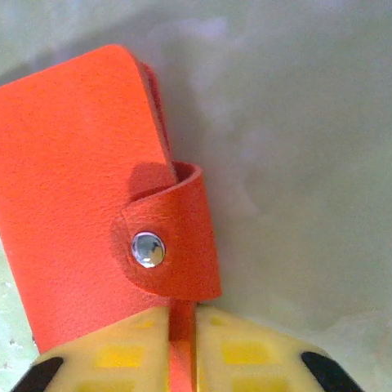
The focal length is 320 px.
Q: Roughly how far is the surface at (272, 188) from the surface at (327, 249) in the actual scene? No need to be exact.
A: 22 mm.
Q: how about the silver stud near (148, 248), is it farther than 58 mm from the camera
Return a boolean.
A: True
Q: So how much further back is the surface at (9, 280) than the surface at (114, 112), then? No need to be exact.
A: 50 mm.
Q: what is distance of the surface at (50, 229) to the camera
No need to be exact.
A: 95 mm.
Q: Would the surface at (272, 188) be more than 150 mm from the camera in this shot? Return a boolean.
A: False
